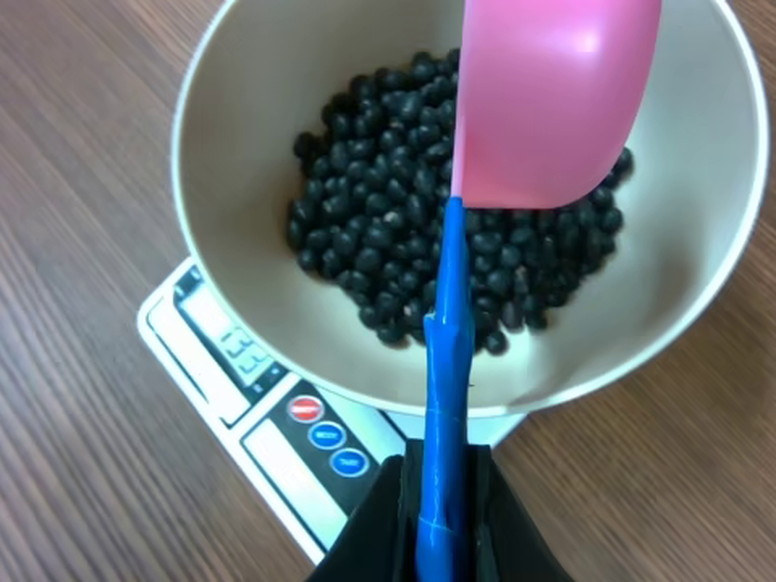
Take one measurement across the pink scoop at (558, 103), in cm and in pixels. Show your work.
Physical size ≈ 3.8 cm
Endpoints: (457, 98), (638, 107)
Apparent size = √((638 - 457)² + (107 - 98)²) = 181 px
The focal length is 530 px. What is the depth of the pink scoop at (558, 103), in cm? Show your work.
Depth = focal length · physical size / apparent size = 530 · 3.8 / 181 = 11.1 cm
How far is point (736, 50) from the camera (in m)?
0.145
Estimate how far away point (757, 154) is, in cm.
13.7
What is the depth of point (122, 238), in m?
0.263
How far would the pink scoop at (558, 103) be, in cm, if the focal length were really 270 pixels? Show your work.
Depth = focal length · physical size / apparent size = 270 · 3.8 / 181 = 5.7 cm
